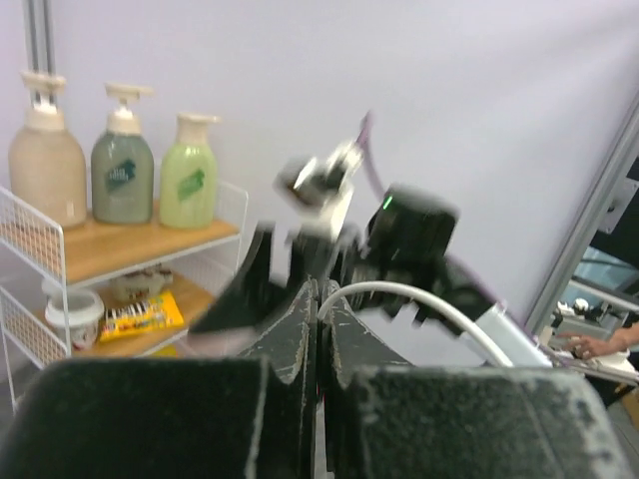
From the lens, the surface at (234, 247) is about 0.724 metres away.
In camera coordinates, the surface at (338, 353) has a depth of 0.081 metres.
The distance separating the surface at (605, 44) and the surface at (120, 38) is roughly 0.786 metres.
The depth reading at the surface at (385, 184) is 0.702 metres.
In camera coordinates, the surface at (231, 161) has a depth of 0.723 metres.
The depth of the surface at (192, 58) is 0.668 metres.
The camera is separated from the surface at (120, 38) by 0.671 metres.
